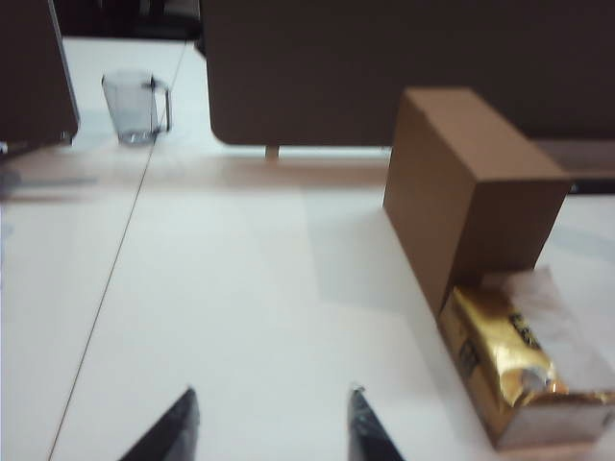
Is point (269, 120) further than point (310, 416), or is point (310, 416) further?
point (269, 120)

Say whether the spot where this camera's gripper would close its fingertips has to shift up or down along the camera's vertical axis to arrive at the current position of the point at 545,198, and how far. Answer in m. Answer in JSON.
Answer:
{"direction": "up", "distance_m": 0.068}

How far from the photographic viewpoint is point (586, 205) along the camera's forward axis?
718 millimetres

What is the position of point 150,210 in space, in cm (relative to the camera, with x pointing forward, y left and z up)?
(60.3, 22.8, 2.9)

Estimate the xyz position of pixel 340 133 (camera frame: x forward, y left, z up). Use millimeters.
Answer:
(743, -43, 168)

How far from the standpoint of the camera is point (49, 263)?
500 millimetres

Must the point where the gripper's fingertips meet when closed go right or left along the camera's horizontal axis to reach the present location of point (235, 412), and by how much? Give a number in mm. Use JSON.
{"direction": "left", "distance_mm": 59}

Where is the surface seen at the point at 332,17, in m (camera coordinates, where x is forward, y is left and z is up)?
(0.627, -0.023, 0.307)

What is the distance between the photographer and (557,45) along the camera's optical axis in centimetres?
69.5

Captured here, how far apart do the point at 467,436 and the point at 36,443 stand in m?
0.347

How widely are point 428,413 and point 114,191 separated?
51.0 centimetres

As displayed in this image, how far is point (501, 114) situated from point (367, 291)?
1.496 feet

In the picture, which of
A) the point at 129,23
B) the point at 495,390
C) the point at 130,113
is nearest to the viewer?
the point at 495,390

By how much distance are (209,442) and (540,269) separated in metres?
0.354

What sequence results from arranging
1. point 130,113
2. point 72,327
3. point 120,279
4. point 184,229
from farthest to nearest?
point 130,113 → point 184,229 → point 120,279 → point 72,327

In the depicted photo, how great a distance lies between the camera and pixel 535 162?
408 mm

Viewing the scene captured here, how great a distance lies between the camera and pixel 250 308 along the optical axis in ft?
1.544

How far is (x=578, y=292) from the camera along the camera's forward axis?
537 millimetres

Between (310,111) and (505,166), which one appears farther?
(310,111)

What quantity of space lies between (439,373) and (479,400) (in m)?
0.048

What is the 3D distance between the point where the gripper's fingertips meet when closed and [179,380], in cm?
33.2

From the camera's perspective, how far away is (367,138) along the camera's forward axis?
75.6cm

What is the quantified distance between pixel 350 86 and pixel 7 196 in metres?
0.520

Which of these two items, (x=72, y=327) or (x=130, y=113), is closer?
(x=72, y=327)

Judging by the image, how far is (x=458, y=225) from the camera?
0.413 m

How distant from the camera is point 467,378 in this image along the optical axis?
1.314 ft

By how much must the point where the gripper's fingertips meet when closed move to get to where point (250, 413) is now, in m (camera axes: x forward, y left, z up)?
(0.277, 0.046, -0.117)
